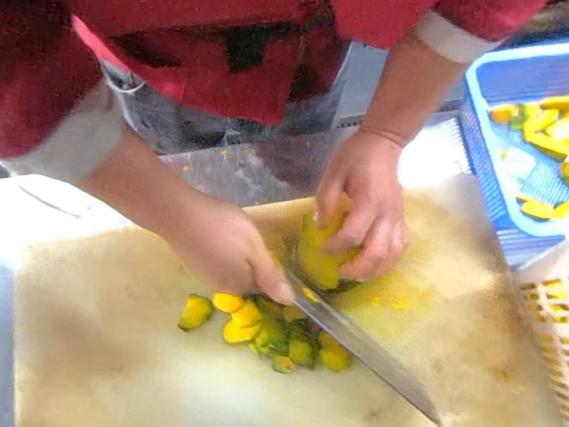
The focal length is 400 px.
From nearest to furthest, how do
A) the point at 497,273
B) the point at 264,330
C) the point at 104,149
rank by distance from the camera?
1. the point at 104,149
2. the point at 264,330
3. the point at 497,273

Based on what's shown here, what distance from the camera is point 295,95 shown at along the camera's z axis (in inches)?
16.25

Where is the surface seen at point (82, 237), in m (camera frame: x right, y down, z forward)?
(-0.237, 0.028, 0.456)

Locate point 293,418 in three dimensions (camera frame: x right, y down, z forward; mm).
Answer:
(9, 215, 420)

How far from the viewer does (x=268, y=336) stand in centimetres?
42.6

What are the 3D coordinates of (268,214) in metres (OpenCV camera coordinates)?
(-0.020, 0.002, 0.479)

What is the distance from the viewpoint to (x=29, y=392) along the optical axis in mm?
400

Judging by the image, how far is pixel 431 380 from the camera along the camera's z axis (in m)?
0.441

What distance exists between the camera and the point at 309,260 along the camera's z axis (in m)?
0.433

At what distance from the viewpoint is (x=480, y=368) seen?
1.471ft

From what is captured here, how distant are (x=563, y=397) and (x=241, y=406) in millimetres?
346

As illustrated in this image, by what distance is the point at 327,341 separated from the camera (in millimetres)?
428

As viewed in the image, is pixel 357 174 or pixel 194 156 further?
pixel 194 156

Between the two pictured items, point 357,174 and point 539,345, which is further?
point 539,345

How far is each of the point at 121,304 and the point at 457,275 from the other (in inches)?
15.10

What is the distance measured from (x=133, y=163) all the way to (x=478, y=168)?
1.370 feet

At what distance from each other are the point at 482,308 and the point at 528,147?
0.227 meters

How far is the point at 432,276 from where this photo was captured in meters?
0.474

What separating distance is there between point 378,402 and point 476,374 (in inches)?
4.50

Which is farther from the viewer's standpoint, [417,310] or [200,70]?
[417,310]

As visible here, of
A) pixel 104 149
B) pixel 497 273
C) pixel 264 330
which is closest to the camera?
pixel 104 149

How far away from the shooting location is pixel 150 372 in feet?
1.369

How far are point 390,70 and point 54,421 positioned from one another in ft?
1.596
